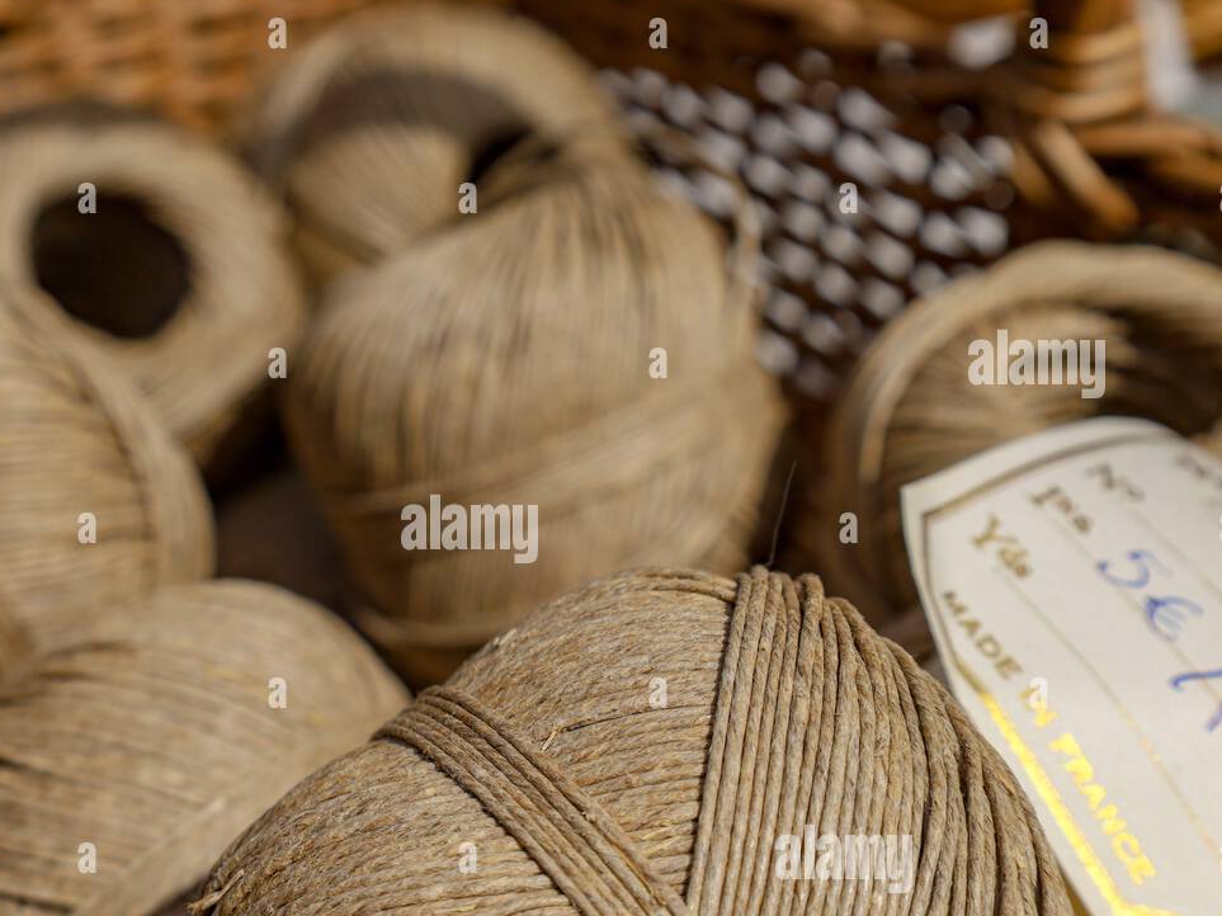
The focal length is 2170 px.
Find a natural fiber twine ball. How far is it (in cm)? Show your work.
Position in the image: (652, 865)
Edges: (204, 898), (1048, 853)
Size in the image = √((1048 - 204)² + (898 - 853)²) = 845 px
Actual size ≈ 8.2 cm
Distance from the camera = focal length × actual size / size in the image = 2170 × 8.2 / 845 = 21.1 cm
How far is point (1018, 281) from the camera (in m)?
0.290
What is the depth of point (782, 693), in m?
0.215
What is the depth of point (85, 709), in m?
0.270
